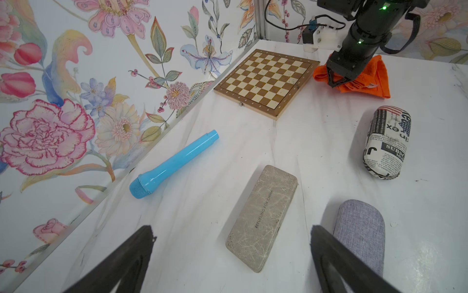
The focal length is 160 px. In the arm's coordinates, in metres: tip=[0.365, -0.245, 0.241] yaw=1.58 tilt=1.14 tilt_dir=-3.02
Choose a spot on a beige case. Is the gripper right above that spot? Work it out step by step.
Beige case: at (254, 232)
Spot straight below the gripper: (262, 261)
Error right in the picture: about -0.009 m
Error up in the picture: about 0.037 m
Picture right, in the arm's axes = (cos(yaw), sin(yaw)) = (cos(1.58), sin(1.58)) = (-0.009, 1.000)
Picture up, in the arm's axes = (-sin(yaw), cos(yaw)) = (-1.000, -0.009)
Move = error right * picture right + error up * picture up = -0.009 * (-0.009, 1.000) + 0.037 * (-1.000, -0.009) = (-0.037, -0.009) m
Goal = tip + move = (0.365, -0.245) + (-0.037, -0.009) = (0.328, -0.254) m
Length of the move = sqrt((-0.037)^2 + (-0.009)^2) = 0.038 m
Lined up (within 0.02 m)? 0.038 >= 0.02, so no
